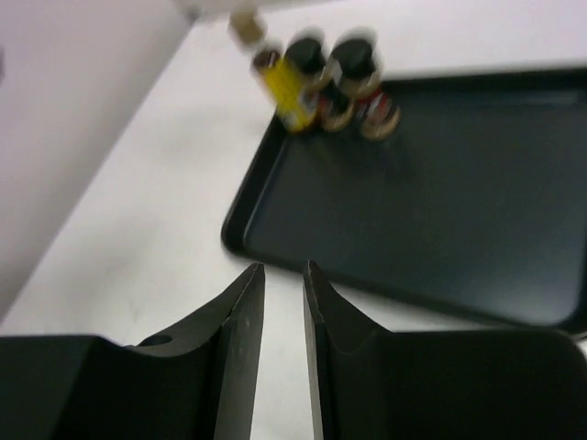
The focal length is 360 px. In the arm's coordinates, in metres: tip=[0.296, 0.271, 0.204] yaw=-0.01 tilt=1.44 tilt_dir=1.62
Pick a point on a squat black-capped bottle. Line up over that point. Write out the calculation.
Squat black-capped bottle: at (321, 75)
Where the gripper would land: (392, 354)
Offset right in the image ≈ -0.012 m
Offset up in the image ≈ 0.254 m
Image right, in the arm's axes = (cos(yaw), sin(yaw)) = (cos(-0.01), sin(-0.01)) = (1.000, -0.010)
Image up, in the arm's axes = (-sin(yaw), cos(yaw)) = (0.010, 1.000)
Move = offset right × image right + offset up × image up = -0.012 × (1.000, -0.010) + 0.254 × (0.010, 1.000) = (-0.009, 0.254) m
New position = tip + move = (0.296, 0.271) + (-0.009, 0.254) = (0.287, 0.525) m
Length of the move = √((-0.009)² + 0.254²) = 0.254 m
Already lined up (within 0.02 m)? 0.254 ≥ 0.02, so no
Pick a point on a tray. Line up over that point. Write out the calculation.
Tray: at (455, 215)
Where the gripper would land: (392, 354)
Offset right in the image ≈ 0.073 m
Offset up in the image ≈ 0.108 m
Image right, in the arm's axes = (cos(yaw), sin(yaw)) = (cos(-0.01), sin(-0.01)) = (1.000, -0.010)
Image up, in the arm's axes = (-sin(yaw), cos(yaw)) = (0.010, 1.000)
Move = offset right × image right + offset up × image up = 0.073 × (1.000, -0.010) + 0.108 × (0.010, 1.000) = (0.074, 0.107) m
New position = tip + move = (0.296, 0.271) + (0.074, 0.107) = (0.370, 0.378) m
Length of the move = √(0.074² + 0.107²) = 0.130 m
Already lined up (within 0.02 m)? 0.130 ≥ 0.02, so no
